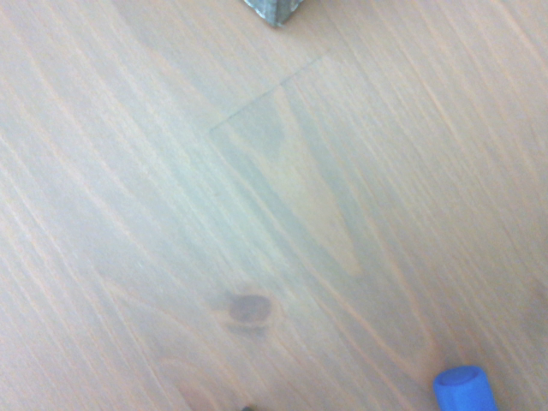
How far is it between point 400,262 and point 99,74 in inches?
4.01

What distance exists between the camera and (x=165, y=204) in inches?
5.88

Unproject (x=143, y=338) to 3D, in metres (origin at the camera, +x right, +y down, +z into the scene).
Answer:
(-0.038, 0.039, 0.149)

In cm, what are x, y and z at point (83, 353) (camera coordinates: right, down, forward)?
(-5.4, 4.3, 14.9)

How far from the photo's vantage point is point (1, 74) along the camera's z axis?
0.15 meters

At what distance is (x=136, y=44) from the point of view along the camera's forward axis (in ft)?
0.49

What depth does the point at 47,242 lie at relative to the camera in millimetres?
149

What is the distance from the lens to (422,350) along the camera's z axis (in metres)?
0.15

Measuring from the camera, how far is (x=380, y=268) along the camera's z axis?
151mm

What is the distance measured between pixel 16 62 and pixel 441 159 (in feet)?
0.41

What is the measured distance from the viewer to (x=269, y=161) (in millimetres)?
150

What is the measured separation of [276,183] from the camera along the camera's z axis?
150mm

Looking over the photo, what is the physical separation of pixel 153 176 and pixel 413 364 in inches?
3.64

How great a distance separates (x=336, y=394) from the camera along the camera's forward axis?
0.494 ft

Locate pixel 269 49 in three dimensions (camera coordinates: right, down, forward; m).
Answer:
(-0.002, -0.044, 0.151)

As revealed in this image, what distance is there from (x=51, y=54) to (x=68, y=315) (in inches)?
2.93

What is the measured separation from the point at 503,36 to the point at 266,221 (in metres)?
0.09

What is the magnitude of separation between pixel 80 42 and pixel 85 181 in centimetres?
4.0
